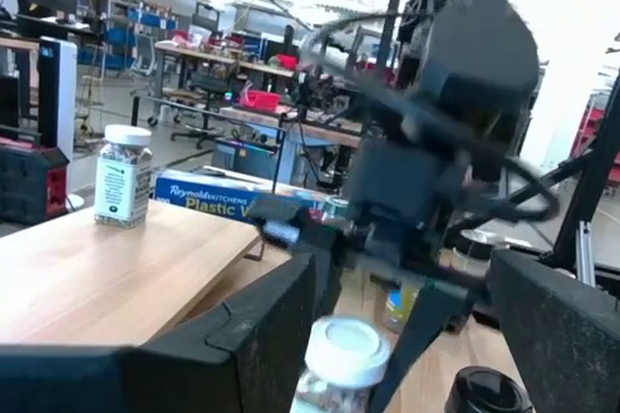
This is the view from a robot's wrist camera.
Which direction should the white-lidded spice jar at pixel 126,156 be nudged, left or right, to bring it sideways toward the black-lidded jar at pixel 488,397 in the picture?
right
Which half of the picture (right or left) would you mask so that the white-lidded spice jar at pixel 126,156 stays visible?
right
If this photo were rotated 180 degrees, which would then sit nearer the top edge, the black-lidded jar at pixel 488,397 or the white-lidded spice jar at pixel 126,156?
the black-lidded jar
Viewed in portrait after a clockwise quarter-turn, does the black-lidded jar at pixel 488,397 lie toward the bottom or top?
bottom
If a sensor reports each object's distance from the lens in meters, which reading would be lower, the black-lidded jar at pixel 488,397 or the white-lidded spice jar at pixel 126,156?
the black-lidded jar
